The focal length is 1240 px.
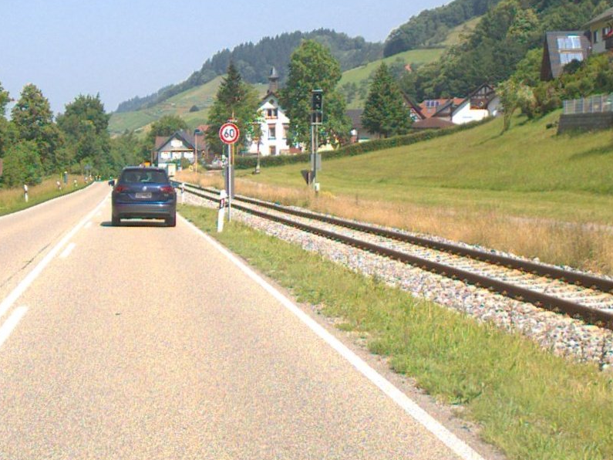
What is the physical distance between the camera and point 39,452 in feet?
22.6

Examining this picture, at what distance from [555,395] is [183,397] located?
2583 mm

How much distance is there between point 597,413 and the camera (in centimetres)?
830

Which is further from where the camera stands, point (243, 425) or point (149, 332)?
point (149, 332)

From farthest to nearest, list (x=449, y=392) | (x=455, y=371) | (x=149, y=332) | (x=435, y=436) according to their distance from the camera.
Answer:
(x=149, y=332), (x=455, y=371), (x=449, y=392), (x=435, y=436)

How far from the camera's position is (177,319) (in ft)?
43.8

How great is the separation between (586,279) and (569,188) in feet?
112

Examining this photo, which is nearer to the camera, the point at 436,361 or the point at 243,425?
the point at 243,425

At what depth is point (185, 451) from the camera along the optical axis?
23.2ft

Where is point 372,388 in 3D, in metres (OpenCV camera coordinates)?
(0.48, 1.10, 9.28)

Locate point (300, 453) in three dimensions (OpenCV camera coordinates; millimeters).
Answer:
(-41, 1205, 7176)

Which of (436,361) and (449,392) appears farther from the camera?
(436,361)

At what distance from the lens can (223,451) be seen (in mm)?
7057

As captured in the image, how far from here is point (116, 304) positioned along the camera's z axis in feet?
48.4

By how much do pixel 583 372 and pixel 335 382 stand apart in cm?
207

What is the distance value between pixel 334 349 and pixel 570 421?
142 inches

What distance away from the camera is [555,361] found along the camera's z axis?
36.2 ft

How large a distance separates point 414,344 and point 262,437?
4.24 metres

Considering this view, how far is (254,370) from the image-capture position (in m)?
9.95

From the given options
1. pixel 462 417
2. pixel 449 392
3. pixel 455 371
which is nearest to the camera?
pixel 462 417

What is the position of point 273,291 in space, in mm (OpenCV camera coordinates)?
(-457, 779, 16828)

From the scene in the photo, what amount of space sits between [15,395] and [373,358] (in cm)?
348

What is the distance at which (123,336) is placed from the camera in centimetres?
1186
